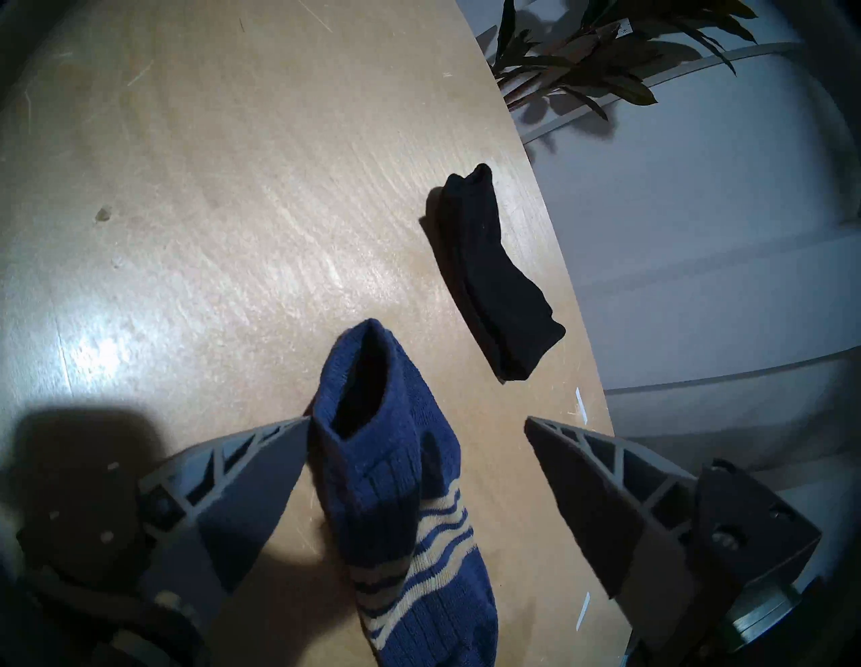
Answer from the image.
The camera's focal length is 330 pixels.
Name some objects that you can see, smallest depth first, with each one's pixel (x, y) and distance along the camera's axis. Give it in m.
1. blue striped sock: [398, 517], 0.120 m
2. black sock: [509, 316], 0.225 m
3. green leafy plant: [612, 48], 0.940 m

